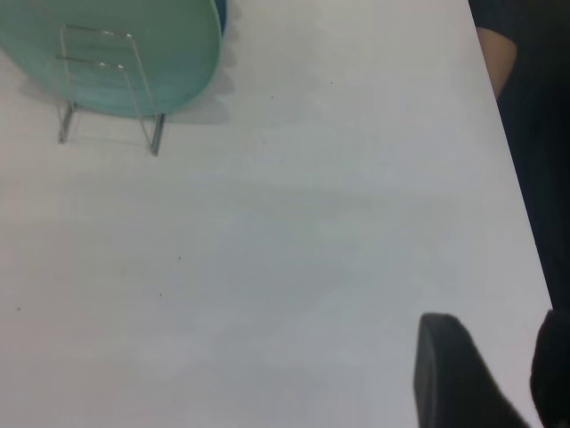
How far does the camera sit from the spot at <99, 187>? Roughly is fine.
49 cm.
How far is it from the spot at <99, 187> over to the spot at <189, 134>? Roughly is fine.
10 cm.
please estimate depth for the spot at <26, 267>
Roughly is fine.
44 cm.
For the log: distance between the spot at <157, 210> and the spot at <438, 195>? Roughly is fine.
26 cm.
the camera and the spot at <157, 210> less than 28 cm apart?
No.
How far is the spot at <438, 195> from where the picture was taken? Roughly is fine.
52 cm.
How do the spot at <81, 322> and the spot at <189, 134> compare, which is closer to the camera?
The spot at <81, 322>.
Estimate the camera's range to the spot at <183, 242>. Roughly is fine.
47 cm.
